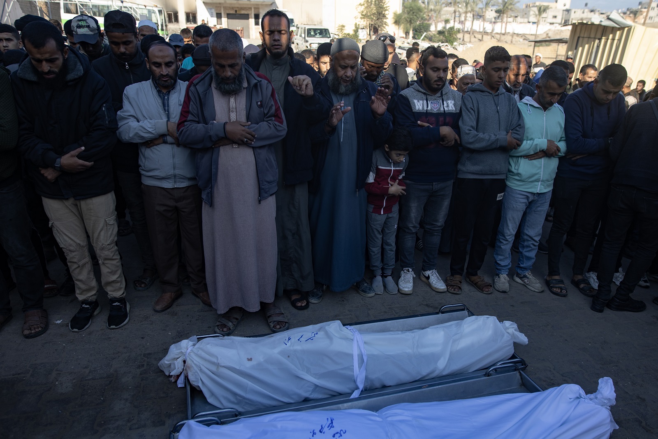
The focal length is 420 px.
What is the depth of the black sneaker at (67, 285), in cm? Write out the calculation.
Edge pixels: (69, 273), (60, 295)
Physical size across the view ≈ 22.9 cm
Size in the image = √((69 - 60)² + (295 - 273)²) = 24 px
Distance from the camera = focal length · physical size / size in the image = 420 · 22.9 / 24 = 400.8 cm
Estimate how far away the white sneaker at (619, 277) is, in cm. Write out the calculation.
Edge pixels: (622, 268), (613, 282)
Physical size across the view ≈ 18.0 cm
Size in the image = √((622 - 613)² + (282 - 268)²) = 17 px
Distance from the camera = focal length · physical size / size in the image = 420 · 18.0 / 17 = 444.7 cm
